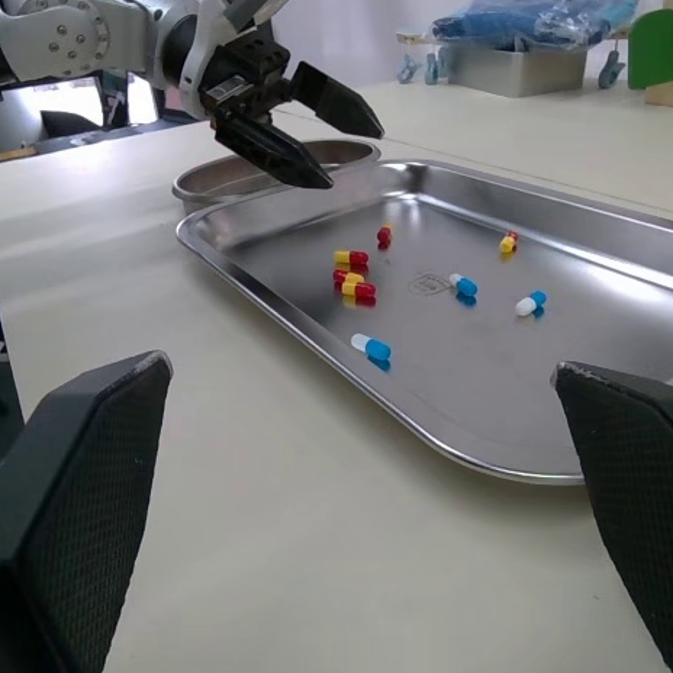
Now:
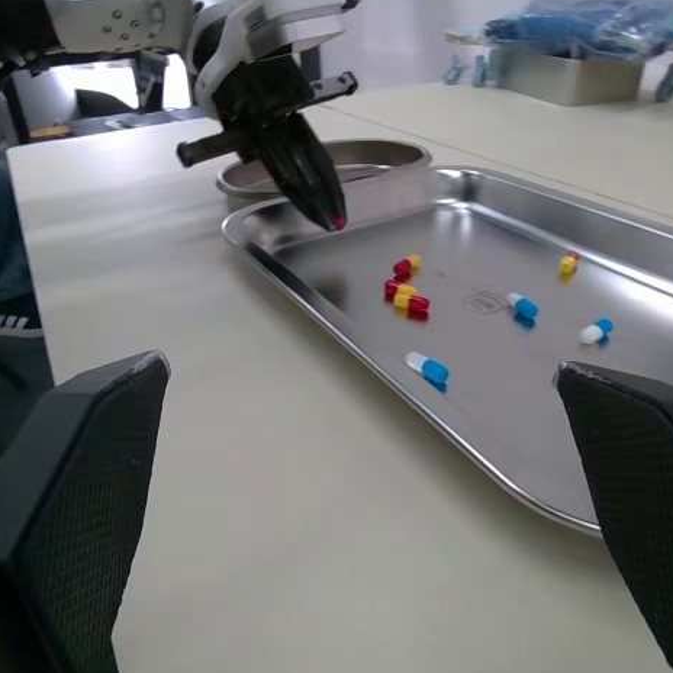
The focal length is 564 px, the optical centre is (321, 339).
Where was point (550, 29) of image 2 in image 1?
[493, 24]
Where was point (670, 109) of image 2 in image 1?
[612, 95]
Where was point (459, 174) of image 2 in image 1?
[405, 167]
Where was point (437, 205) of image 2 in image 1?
[386, 197]
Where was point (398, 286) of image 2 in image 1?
[345, 275]
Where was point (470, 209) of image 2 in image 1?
[418, 200]
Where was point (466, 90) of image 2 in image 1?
[419, 88]
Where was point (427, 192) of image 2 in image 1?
[375, 186]
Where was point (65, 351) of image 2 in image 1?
[28, 359]
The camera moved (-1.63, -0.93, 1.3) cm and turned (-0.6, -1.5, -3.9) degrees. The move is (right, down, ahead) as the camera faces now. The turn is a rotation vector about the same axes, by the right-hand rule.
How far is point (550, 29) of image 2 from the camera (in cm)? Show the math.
In image 1: (493, 24)
Lens distortion: small
Corrected for the turn = (493, 24) rotated by (0.6, 1.5, 3.9) degrees = (532, 27)
Shift in x = 532 - 550 = -18 px
Pixels from centre = 532 - 321 = 211 px
Depth = (focal length × move right - pixels from centre × move ahead) / shift = (564 × (-1.63) - 211 × 1.3) / (-18) = (-919.32 - 274.3) / (-18) = -1193.62 / (-18) = 66.3 cm
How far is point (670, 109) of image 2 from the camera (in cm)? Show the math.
In image 1: (612, 95)
Lens distortion: too large to triangulate
Depth by eye ≈ 63.2 cm
